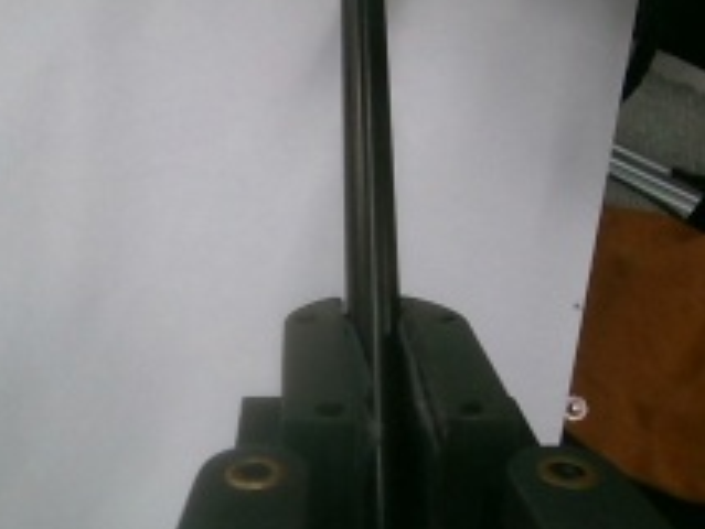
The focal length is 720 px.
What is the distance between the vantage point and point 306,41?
0.26 m

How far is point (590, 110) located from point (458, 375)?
221 millimetres

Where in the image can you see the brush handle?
(365, 166)

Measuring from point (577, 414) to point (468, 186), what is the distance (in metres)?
0.14

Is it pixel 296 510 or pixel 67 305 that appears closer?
pixel 296 510

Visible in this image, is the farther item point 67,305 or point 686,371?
point 686,371

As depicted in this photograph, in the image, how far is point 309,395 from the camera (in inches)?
3.28

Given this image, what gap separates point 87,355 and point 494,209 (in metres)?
0.14

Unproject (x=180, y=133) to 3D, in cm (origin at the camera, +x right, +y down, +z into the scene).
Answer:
(-5.1, -3.9, 21.3)

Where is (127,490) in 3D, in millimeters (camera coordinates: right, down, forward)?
(-49, 50, 151)

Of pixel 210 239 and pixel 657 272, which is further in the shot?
pixel 657 272

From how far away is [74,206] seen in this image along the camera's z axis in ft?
0.61

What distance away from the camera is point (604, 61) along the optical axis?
0.30m

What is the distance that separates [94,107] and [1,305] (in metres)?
0.07

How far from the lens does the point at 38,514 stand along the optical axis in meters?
0.14

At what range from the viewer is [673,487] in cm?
29.0

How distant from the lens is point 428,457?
80 millimetres

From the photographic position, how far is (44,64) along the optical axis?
21.1cm
